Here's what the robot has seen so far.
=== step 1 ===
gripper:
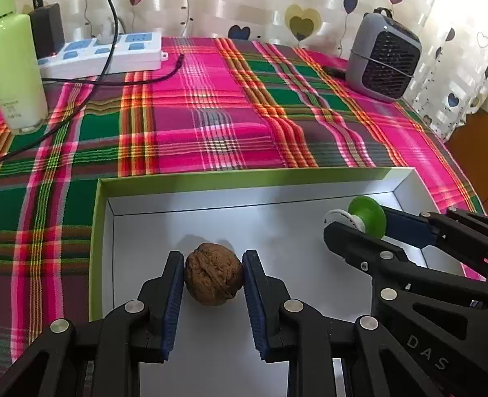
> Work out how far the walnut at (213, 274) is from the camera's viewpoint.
11 cm
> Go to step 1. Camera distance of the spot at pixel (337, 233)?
14 cm
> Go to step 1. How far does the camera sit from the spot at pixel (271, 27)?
39 cm
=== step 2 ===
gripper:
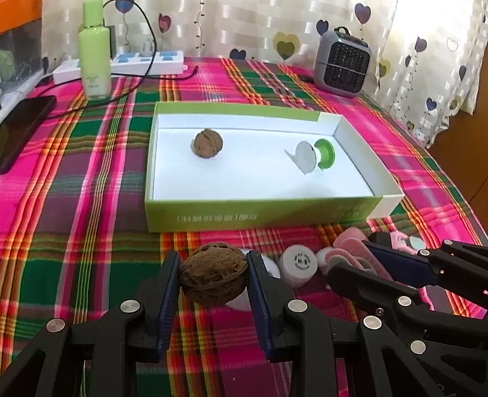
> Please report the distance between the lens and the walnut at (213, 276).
10 cm
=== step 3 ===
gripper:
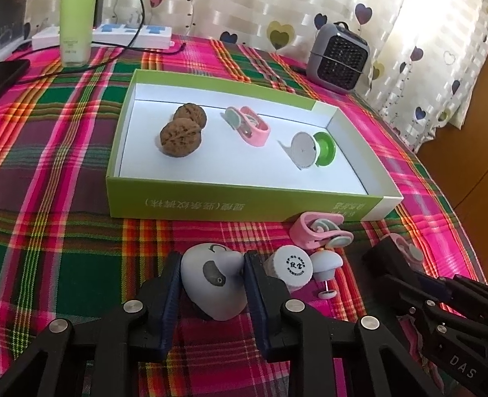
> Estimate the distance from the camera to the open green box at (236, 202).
15 cm
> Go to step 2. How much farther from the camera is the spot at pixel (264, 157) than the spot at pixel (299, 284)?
10 cm
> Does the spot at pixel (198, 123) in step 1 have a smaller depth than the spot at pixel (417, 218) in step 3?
yes
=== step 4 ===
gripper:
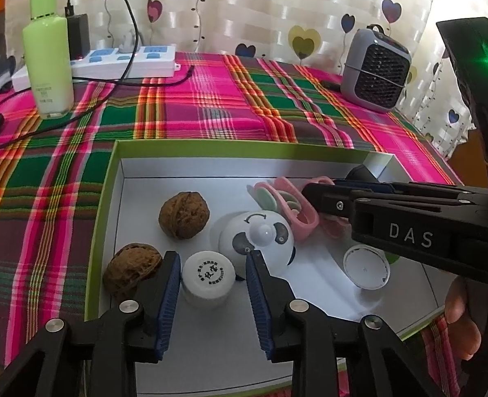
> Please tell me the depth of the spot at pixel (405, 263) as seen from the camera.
17 cm
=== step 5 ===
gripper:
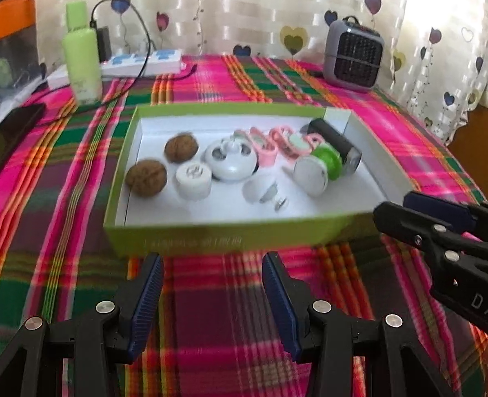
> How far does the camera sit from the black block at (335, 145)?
23 cm
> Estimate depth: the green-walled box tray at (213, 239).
15 cm
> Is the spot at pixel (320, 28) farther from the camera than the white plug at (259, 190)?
yes
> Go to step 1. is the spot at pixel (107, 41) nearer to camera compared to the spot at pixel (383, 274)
no
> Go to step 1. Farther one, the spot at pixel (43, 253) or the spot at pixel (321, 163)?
the spot at pixel (321, 163)
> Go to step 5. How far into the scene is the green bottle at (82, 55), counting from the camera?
23 cm
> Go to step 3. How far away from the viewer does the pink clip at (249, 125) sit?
22 cm
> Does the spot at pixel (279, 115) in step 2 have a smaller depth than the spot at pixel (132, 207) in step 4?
no
